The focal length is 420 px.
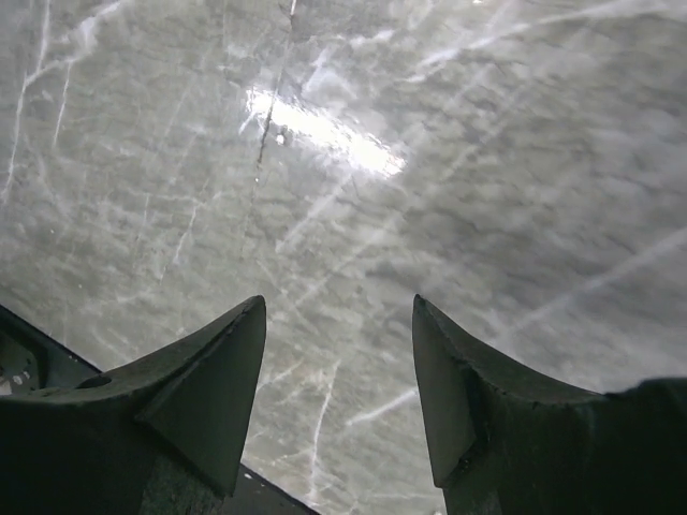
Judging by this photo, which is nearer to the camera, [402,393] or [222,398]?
[222,398]

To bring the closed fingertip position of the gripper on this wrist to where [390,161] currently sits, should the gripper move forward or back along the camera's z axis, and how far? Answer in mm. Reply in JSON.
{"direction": "forward", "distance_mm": 35}

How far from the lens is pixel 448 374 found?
0.091m

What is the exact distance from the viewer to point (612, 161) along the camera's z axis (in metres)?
0.152

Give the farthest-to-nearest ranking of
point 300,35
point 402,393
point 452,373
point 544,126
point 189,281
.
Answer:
point 189,281 → point 402,393 → point 300,35 → point 544,126 → point 452,373

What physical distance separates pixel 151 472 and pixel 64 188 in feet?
0.885

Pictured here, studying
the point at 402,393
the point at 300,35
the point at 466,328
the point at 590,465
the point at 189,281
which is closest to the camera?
the point at 590,465

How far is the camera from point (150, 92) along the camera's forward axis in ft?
0.711

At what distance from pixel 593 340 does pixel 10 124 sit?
1.174 feet

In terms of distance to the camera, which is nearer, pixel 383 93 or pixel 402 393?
pixel 383 93

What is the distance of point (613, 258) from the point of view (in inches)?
6.50

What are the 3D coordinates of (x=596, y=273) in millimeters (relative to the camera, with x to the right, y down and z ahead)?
(99, 7, 170)

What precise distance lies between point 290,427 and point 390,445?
7.1 cm

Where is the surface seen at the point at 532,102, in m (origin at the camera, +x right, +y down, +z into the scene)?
(0.067, -0.056, 0.154)

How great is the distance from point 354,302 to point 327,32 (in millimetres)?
126

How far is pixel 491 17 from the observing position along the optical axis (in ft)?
0.487

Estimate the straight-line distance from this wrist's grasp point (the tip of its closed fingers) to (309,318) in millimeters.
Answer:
92

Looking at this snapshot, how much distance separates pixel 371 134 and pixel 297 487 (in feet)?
0.862

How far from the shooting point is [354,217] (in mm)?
201

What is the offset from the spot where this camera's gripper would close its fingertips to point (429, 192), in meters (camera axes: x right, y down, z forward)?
(0.039, -0.046, 0.033)

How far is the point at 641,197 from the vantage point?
15.3 centimetres

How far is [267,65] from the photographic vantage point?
18.7 centimetres

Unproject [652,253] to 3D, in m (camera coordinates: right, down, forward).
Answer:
(0.114, -0.001, 0.159)

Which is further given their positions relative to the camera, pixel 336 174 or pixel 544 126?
pixel 336 174

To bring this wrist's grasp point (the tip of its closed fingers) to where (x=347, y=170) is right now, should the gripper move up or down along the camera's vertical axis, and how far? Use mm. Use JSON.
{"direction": "up", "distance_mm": 57}

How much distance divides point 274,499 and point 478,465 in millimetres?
308

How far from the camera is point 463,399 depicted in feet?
0.257
